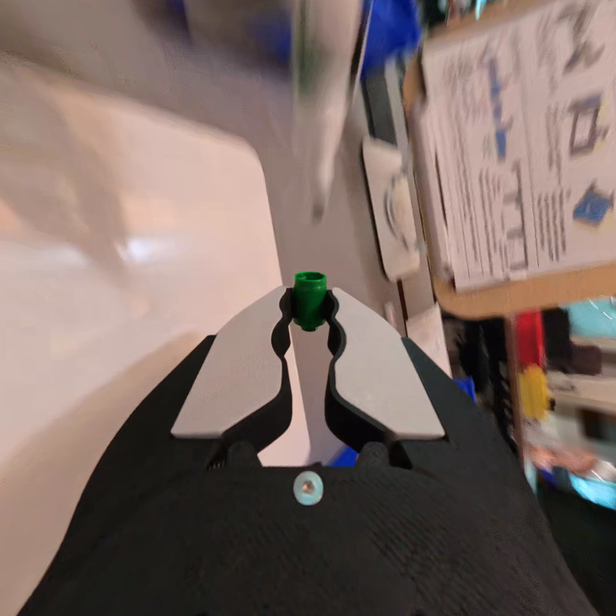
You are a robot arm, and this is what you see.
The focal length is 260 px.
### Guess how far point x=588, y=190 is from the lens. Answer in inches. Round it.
11 inches

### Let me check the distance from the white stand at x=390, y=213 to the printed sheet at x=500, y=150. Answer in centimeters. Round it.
16 centimeters

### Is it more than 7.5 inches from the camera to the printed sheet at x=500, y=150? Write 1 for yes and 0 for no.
1

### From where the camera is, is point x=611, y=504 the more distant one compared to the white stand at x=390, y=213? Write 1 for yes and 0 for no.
1

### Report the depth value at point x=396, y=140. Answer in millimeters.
500 millimeters

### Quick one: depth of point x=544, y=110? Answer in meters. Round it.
0.28 meters

